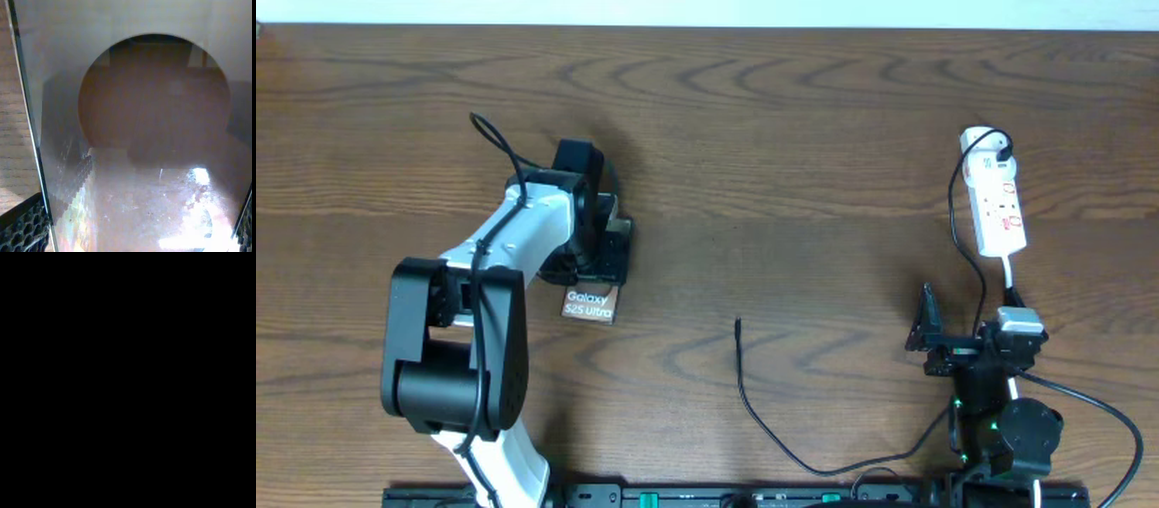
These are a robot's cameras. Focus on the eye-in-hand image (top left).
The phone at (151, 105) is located 2 inches from the end effector's fingertips.
